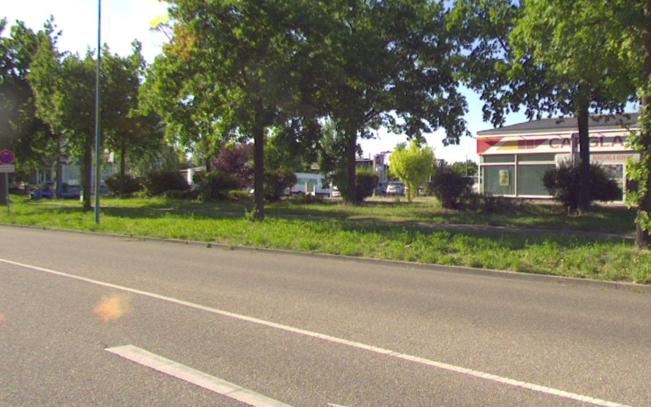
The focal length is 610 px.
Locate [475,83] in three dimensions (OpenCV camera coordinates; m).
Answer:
(5.04, -3.89, 19.87)

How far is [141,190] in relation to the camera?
164 ft

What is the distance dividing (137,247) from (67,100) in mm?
14354

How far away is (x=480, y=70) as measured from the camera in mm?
20314

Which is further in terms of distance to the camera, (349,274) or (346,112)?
(346,112)

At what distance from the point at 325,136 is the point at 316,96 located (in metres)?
1.34

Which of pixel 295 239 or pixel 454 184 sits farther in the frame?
pixel 454 184

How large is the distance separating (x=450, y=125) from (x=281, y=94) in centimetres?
1102

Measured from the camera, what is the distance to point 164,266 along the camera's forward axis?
12925 millimetres

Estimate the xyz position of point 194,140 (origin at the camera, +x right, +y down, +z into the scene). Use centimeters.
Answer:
(-420, -201, 2077)

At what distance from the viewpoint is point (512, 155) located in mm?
34578

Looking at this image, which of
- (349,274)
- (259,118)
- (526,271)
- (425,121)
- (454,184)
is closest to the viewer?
(526,271)

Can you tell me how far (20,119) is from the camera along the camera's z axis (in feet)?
123

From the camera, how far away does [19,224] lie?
26543 mm

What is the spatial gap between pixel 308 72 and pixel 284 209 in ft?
47.7

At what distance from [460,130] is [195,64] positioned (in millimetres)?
15737

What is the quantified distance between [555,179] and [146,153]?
1249 inches

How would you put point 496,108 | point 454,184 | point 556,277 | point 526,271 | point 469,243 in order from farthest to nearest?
1. point 454,184
2. point 496,108
3. point 469,243
4. point 526,271
5. point 556,277

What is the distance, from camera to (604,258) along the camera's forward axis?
10.7m

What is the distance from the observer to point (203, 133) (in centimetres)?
2098

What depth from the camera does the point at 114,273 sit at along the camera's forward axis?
11.7 m

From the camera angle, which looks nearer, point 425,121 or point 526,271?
point 526,271

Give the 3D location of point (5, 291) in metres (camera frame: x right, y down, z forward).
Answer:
(-4.57, 1.22, 9.68)
